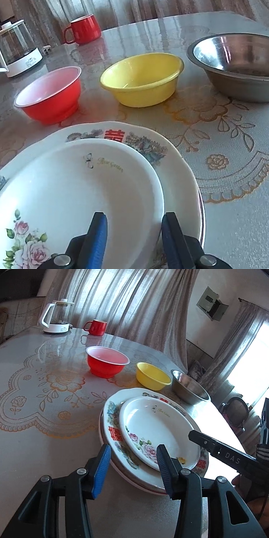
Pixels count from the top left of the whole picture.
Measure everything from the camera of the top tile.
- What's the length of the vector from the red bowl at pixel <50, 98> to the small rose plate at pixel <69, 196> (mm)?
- 153 mm
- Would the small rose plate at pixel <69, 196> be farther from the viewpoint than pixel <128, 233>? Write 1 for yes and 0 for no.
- 1
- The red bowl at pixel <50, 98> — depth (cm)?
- 28 cm
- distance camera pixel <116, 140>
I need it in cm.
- 20 cm
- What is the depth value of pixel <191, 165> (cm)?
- 20 cm
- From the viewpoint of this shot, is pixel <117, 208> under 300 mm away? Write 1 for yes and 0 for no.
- 1
